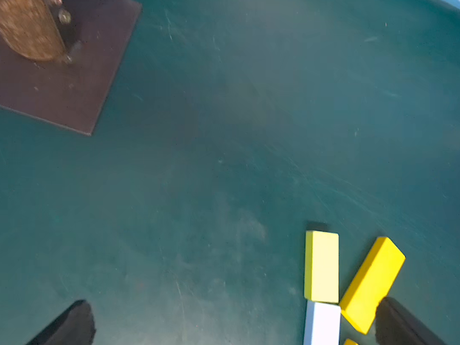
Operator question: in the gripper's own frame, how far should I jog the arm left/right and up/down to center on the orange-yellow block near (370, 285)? You'd move 13.4 cm right and 16.3 cm down.
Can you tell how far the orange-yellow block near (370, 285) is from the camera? I'd estimate 28.1 cm.
